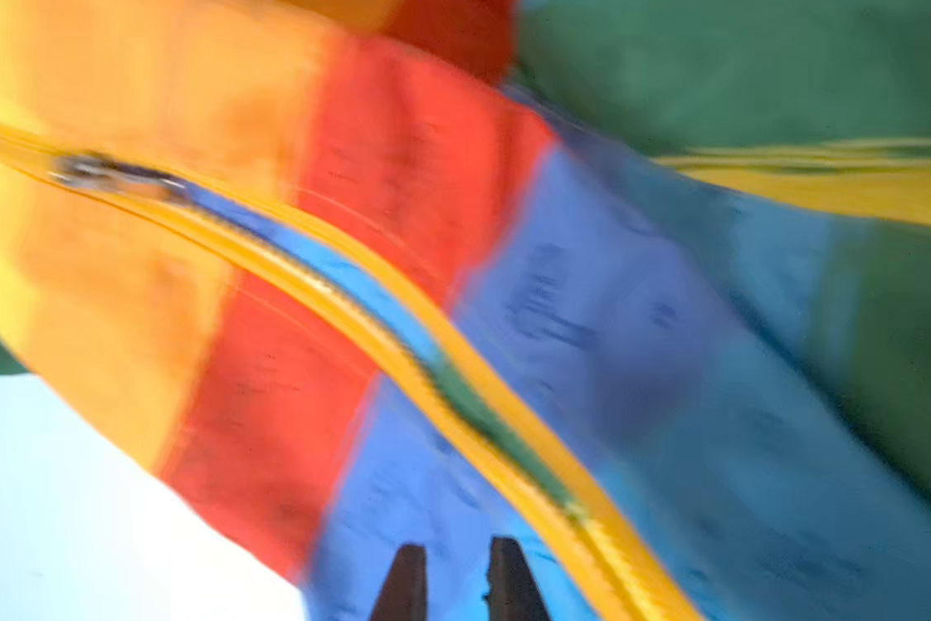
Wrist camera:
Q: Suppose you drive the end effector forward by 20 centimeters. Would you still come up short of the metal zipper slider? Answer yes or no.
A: No
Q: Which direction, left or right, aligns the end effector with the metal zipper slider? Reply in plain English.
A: Left, I think.
